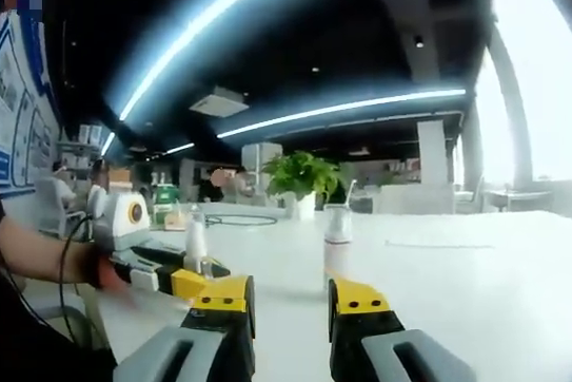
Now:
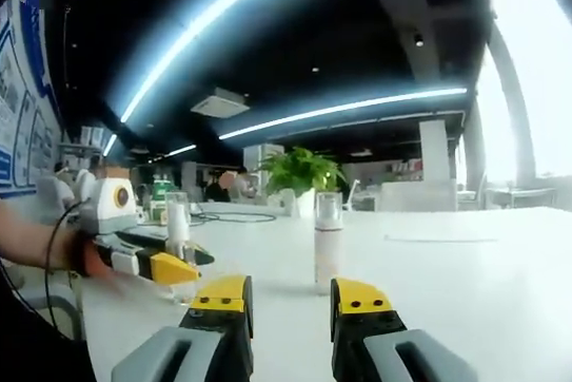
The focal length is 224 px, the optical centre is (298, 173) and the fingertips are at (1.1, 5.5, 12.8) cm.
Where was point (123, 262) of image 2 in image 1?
[143, 279]
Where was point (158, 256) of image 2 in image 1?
[178, 274]
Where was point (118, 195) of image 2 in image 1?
[132, 212]
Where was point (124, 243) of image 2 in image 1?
[142, 259]
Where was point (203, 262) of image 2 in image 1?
[220, 275]
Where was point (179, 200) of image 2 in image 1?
[195, 216]
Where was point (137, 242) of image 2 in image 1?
[153, 257]
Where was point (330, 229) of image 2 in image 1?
[339, 242]
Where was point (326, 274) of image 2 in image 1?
[328, 279]
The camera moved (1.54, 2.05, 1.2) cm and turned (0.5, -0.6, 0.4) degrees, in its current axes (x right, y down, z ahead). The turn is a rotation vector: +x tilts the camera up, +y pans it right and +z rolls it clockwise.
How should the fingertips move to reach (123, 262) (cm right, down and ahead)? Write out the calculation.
Same point in image 1: (143, 279)
Lens distortion: too large to triangulate
Estimated depth ≈ 15.5 cm
Right of the camera ≈ -17.0 cm
Down from the camera ≈ 8.7 cm
Offset = (right, down, depth) − fingertips = (-17.0, 8.7, 15.5) − (1.1, 5.5, 12.8) = (-18.1, 3.2, 2.7) cm
Is that point where the fingertips would close? no
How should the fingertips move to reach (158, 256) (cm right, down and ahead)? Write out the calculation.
Same point in image 1: (178, 274)
Lens distortion: too large to triangulate
Estimated depth ≈ 16.8 cm
Right of the camera ≈ -13.1 cm
Down from the camera ≈ 7.8 cm
Offset = (right, down, depth) − fingertips = (-13.1, 7.8, 16.8) − (1.1, 5.5, 12.8) = (-14.2, 2.3, 4.0) cm
Is that point where the fingertips would close? no
